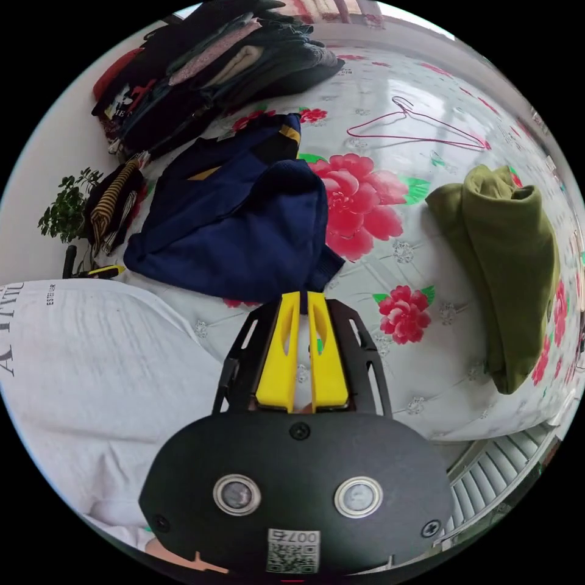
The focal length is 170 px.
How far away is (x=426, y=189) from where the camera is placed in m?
0.19

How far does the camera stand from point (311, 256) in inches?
8.87

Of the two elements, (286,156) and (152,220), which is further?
(152,220)

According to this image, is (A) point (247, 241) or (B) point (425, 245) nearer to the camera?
(B) point (425, 245)

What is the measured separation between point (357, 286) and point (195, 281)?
272 mm

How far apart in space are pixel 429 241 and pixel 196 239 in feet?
1.27

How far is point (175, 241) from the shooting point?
0.990 feet

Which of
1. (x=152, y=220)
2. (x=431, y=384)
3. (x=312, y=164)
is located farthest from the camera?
(x=152, y=220)

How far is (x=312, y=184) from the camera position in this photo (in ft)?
0.74

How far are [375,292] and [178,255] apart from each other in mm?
360

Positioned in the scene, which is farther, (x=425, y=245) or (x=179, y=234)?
(x=179, y=234)

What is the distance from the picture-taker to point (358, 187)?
22.2 cm

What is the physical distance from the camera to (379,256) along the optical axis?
21.2 cm

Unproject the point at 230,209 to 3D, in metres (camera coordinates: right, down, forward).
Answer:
(-0.112, -0.157, 0.266)

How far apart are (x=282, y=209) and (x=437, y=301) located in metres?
0.26

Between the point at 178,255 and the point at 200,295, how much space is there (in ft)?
0.35

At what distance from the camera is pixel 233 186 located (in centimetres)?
26.9

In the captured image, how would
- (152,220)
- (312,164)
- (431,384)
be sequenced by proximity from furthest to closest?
(152,220), (312,164), (431,384)

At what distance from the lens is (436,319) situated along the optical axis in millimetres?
187

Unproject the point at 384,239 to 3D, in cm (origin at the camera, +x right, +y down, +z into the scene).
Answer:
(12.6, -8.2, 21.0)

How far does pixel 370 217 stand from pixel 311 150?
176 mm

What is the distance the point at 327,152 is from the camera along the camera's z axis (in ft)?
0.78

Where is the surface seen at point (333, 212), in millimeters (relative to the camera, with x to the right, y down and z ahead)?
(58, -127, 231)
